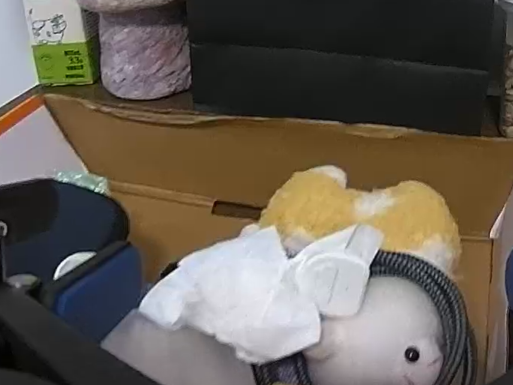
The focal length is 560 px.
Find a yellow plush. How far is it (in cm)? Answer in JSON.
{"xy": [314, 205], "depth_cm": 27.5}
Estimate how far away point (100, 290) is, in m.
0.11
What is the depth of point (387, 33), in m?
0.42
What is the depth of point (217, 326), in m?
0.20
